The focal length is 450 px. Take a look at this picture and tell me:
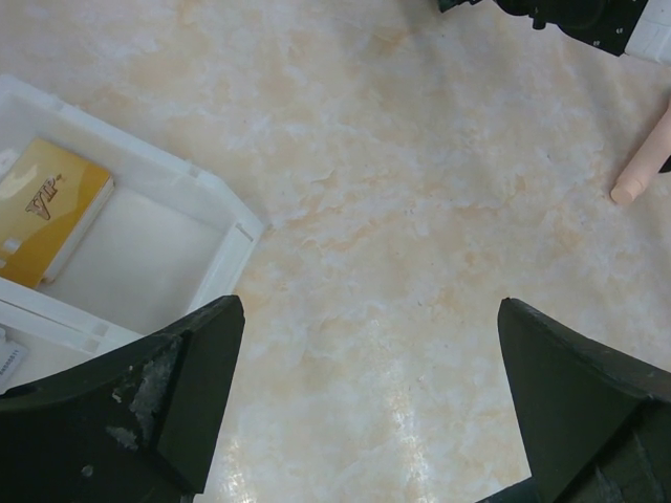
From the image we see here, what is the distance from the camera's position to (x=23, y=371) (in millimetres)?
320

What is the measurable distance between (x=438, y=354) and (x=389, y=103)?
25.0 cm

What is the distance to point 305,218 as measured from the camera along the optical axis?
0.400 metres

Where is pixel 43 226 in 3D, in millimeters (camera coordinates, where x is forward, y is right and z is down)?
(319, -197, -17)

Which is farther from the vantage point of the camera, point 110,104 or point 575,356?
point 110,104

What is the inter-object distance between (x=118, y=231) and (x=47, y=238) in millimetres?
48

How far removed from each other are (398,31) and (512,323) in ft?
1.417

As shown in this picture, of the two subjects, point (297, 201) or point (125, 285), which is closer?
point (125, 285)

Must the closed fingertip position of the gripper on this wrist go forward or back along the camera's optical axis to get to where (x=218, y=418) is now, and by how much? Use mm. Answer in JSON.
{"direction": "back", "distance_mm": 18}

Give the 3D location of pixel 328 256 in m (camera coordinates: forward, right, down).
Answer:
(0.397, -0.005, 0.004)

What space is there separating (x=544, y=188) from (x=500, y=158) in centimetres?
6.1

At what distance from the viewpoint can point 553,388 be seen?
10.1cm

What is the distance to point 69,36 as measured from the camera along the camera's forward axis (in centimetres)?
38.2

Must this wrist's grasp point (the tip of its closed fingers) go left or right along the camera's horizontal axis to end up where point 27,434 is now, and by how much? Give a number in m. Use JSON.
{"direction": "left", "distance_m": 0.050}

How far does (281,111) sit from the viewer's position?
41.8 cm

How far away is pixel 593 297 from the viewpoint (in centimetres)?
46.6

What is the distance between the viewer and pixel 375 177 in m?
0.429

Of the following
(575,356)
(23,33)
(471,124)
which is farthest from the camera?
(471,124)

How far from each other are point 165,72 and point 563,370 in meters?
0.402

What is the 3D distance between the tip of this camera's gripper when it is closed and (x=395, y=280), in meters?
0.264

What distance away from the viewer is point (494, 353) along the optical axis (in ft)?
1.373

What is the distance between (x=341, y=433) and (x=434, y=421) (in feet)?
0.277

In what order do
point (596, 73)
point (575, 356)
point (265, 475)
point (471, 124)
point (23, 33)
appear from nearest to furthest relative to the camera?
point (575, 356), point (265, 475), point (23, 33), point (471, 124), point (596, 73)

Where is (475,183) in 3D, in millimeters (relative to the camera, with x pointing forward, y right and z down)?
(458, 145, -70)

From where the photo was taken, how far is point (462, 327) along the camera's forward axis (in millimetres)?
416

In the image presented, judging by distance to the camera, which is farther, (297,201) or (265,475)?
(297,201)

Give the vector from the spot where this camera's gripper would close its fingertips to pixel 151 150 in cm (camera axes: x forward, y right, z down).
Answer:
(14.9, -12.8, -8.4)
